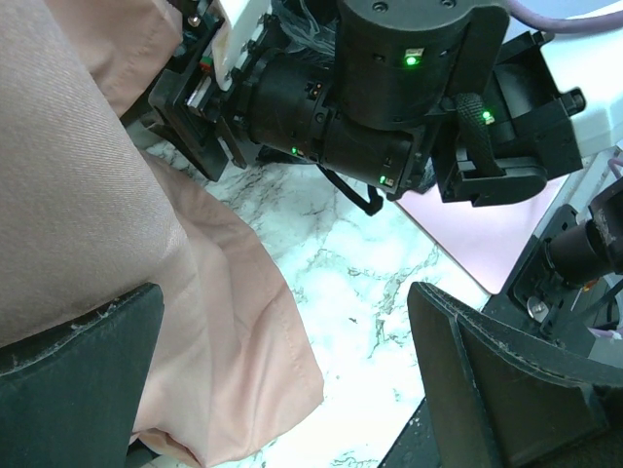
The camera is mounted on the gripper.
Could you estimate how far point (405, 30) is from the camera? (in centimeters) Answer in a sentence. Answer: From where the picture was taken, point (405, 30) is about 16.2 centimeters away.
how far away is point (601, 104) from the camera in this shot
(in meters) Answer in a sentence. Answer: The distance between the lens and point (601, 104) is 0.209 meters.
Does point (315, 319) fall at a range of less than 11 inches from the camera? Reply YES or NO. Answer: NO.
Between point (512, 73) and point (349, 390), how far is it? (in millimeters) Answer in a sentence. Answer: A string stretched from point (349, 390) to point (512, 73) would measure 262 millimeters.
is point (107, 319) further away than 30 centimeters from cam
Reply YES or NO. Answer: NO.
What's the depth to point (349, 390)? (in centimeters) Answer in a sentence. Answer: The camera is separated from point (349, 390) by 35.1 centimeters.
